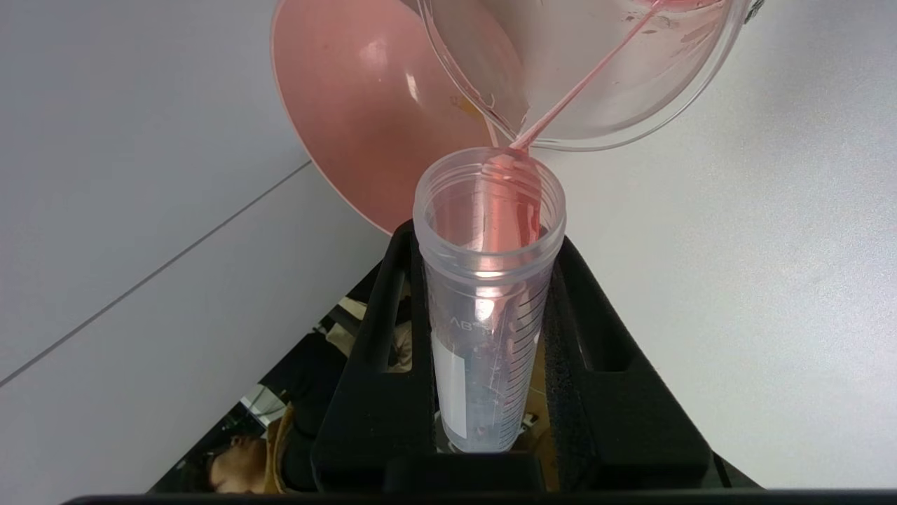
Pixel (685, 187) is 0.0 centimetres above the table.
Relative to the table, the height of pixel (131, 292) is 20.2 centimetres.
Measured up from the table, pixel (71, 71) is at 15.4 centimetres.
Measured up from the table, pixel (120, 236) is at 18.3 centimetres.
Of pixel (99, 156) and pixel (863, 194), pixel (863, 194) is lower.
